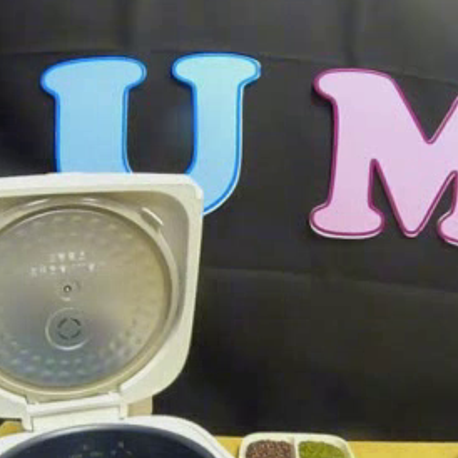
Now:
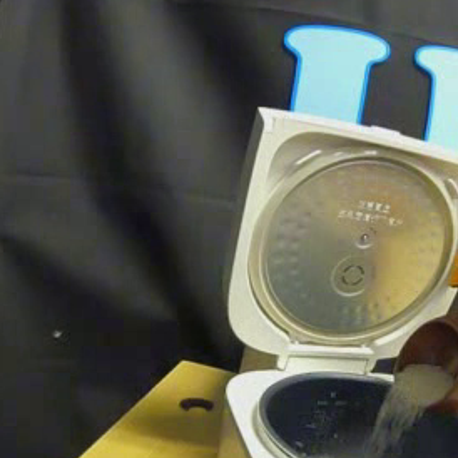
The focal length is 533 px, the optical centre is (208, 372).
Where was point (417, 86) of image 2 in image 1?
[178, 101]
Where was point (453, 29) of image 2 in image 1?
[213, 32]
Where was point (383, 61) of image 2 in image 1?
[140, 82]
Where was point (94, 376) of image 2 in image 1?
out of view
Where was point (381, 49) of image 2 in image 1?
[138, 70]
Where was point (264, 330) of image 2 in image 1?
out of view
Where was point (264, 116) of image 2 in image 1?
out of view
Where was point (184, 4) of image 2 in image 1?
out of view
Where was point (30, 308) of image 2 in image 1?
out of view
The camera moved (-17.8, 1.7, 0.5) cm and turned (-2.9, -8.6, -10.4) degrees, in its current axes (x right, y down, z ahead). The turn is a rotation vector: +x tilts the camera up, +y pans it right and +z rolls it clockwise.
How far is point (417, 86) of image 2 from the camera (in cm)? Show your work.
Same point in image 1: (178, 101)
Lens distortion: too large to triangulate
Depth by eye ~ 66.3 cm
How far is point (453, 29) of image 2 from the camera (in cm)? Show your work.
Same point in image 1: (213, 32)
Lens distortion: too large to triangulate
Depth by eye ~ 60.5 cm
